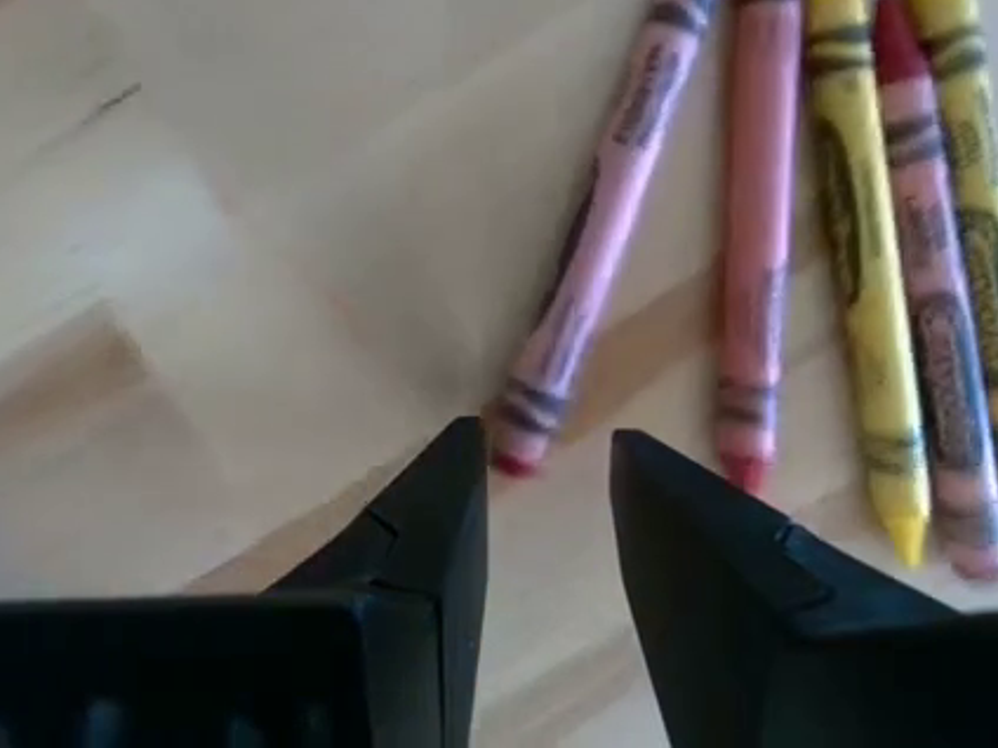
> Next: overall length of the pink-red crayon at [968, 521]. Reply in plain English.
About 8.9 cm.
> How far from the camera would you say the pink-red crayon at [968, 521] is? Reply in plain English.
Roughly 11.9 cm.
> How far away from the viewer does the yellow crayon at [839, 41] sit? Reply in plain English.
10.8 cm.
